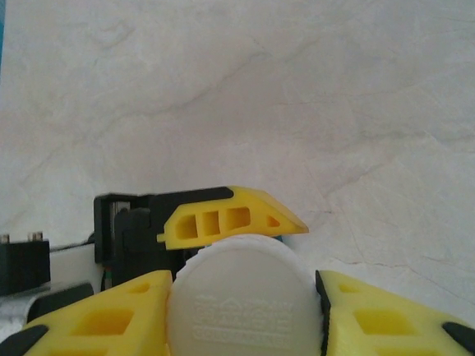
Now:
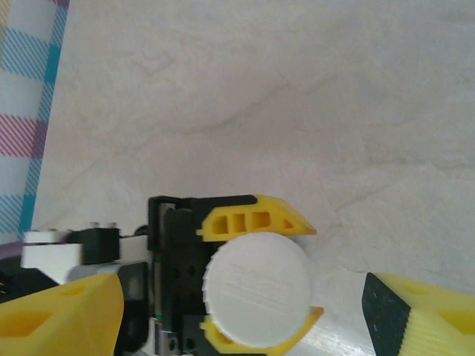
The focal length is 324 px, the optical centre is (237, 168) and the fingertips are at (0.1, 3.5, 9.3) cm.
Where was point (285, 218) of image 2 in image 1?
[269, 214]
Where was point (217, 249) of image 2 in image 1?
[185, 262]
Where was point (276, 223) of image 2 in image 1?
[258, 221]
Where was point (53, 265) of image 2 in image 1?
out of view
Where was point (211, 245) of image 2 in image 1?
[179, 253]
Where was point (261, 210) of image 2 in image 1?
[239, 205]
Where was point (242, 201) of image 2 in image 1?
[213, 195]
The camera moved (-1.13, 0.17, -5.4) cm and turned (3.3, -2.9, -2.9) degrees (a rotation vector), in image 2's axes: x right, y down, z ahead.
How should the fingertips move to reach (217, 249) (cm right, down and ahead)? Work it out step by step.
Same point in image 1: (185, 262)
Lens distortion: small
Corrected for the turn = (185, 262) rotated by (-3.3, 2.9, 2.9) degrees = (196, 279)
Shift in y = 279 - 249 = 30 px
Pixels from centre = 279 - 168 = 111 px
Depth = (focal length * move down - pixels from centre * move ahead) / shift = (324 * 0.17 - 111 * (-5.4)) / 30 = (55.08 - (-599.4)) / 30 = 654.48 / 30 = 21.8 cm
Right of the camera = (x - centre x) * depth / focal length = (217 - 237) * 21.8 / 324 = -1.3 cm
Down from the camera = (y - centre y) * depth / focal length = (249 - 168) * 21.8 / 324 = 5.5 cm
Offset = (right, down, depth) - fingertips = (-1.3, 5.5, 21.8) - (0.1, 3.5, 9.3) = (-1.4, 2.0, 12.5) cm
If I closed now, would that point be between the fingertips? no
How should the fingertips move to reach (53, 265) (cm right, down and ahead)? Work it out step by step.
Same point in image 1: out of view, so can't triangulate
Estimated depth: about 14.8 cm
Right of the camera = (x - centre x) * depth / focal length = (53 - 237) * 14.8 / 324 = -8.4 cm
Down from the camera = (y - centre y) * depth / focal length = (265 - 168) * 14.8 / 324 = 4.4 cm
Offset = (right, down, depth) - fingertips = (-8.4, 4.4, 14.8) - (0.1, 3.5, 9.3) = (-8.5, 0.9, 5.5) cm
If I closed now, would that point be between the fingertips? no
